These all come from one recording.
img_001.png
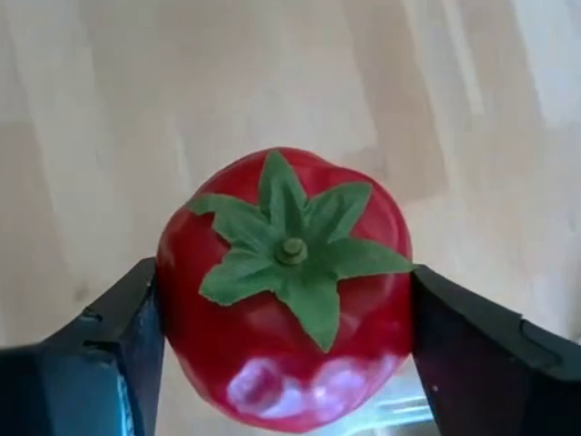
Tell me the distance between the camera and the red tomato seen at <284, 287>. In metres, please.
0.082

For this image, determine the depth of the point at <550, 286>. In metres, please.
0.338

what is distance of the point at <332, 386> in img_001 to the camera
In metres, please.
0.084

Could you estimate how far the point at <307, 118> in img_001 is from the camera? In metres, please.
0.304

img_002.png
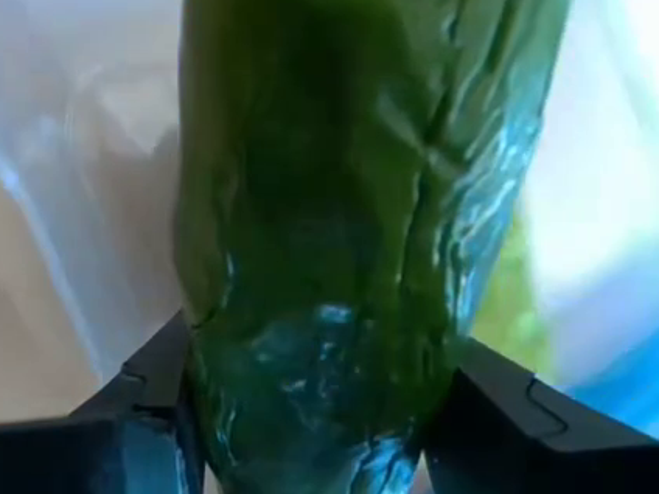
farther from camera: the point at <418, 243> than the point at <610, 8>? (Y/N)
N.

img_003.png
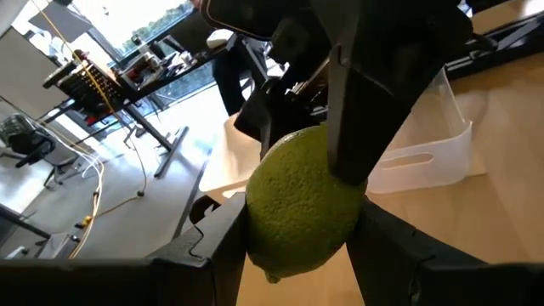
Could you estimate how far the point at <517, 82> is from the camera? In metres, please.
0.367

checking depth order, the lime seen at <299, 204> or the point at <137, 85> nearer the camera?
lime seen at <299, 204>

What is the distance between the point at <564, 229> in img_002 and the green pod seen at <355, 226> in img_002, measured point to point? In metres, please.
0.184

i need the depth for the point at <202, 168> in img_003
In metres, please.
2.377

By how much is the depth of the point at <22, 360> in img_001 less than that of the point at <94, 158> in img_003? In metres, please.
3.950

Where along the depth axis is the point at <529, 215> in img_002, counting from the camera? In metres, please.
0.212

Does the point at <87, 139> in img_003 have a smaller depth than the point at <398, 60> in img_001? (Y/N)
N.

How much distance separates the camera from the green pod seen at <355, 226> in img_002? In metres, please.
0.061

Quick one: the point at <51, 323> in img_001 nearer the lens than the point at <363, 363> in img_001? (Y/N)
N.

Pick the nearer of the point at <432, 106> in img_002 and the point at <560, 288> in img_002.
point at <432, 106> in img_002

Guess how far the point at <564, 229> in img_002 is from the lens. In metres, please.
0.219

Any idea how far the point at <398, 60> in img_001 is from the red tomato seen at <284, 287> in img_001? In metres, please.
0.285

